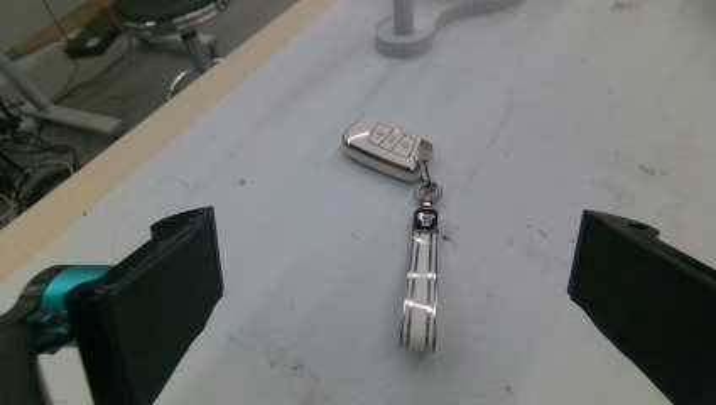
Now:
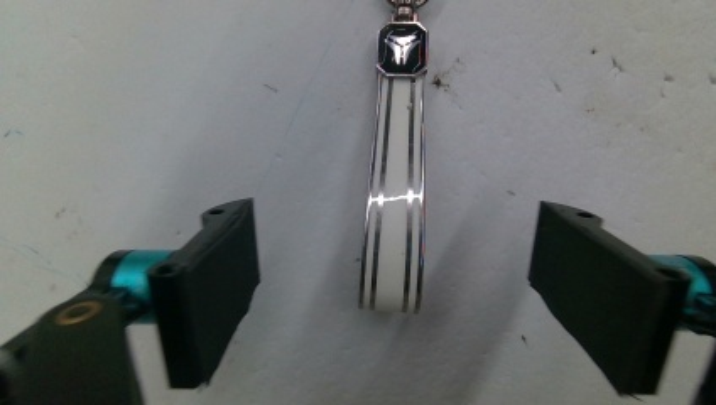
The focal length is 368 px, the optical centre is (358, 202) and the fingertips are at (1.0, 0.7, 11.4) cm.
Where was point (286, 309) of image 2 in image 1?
[351, 359]
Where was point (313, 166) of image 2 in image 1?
[375, 275]
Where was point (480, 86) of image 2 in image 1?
[468, 241]
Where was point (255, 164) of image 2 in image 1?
[343, 272]
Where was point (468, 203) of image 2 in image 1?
[465, 301]
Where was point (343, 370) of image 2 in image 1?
[386, 404]
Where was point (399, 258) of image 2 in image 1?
[423, 308]
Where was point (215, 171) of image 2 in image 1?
[319, 275]
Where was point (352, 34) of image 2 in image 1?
[399, 214]
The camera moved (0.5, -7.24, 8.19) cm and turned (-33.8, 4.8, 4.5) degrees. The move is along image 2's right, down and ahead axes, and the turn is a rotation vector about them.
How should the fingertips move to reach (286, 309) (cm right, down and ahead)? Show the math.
Match in image 1: (351, 359)
Lens distortion: small
With the camera's turn undone = (351, 359) rotated by (33.8, -4.8, -4.5) degrees = (324, 134)
Disparity in y = 134 - 309 = -175 px
Pixels from centre = 134 - 202 = -68 px
Depth = (focal length * move down - pixels from centre * move ahead) / disparity = (368 * (-7.24) - (-68) * 8.19) / (-175) = (-2664.32 - (-556.92)) / (-175) = -2107.4 / (-175) = 12.0 cm
Right of the camera = (x - centre x) * depth / focal length = (286 - 358) * 12.0 / 368 = -2.3 cm
Down from the camera = (y - centre y) * depth / focal length = (309 - 202) * 12.0 / 368 = 3.5 cm
Offset = (right, down, depth) - fingertips = (-2.3, 3.5, 12.0) - (1.0, 0.7, 11.4) = (-3.3, 2.8, 0.6) cm
If I closed now, would that point be between the fingertips? no
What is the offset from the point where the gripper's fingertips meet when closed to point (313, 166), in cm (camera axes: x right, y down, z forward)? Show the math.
Match in image 1: (375, 275)
Lens distortion: small
With the camera's turn undone = (375, 275) rotated by (33.8, -4.8, -4.5) degrees = (340, 49)
Disparity in y = 49 - 166 = -117 px
Pixels from centre = 49 - 202 = -153 px
Depth = (focal length * move down - pixels from centre * move ahead) / disparity = (368 * (-7.24) - (-153) * 8.19) / (-117) = (-2664.32 - (-1253.07)) / (-117) = -1411.25 / (-117) = 12.1 cm
Right of the camera = (x - centre x) * depth / focal length = (313 - 358) * 12.1 / 368 = -1.5 cm
Down from the camera = (y - centre y) * depth / focal length = (166 - 202) * 12.1 / 368 = -1.2 cm
Offset = (right, down, depth) - fingertips = (-1.5, -1.2, 12.1) - (1.0, 0.7, 11.4) = (-2.5, -1.9, 0.7) cm
If I closed now, would that point be between the fingertips? maybe
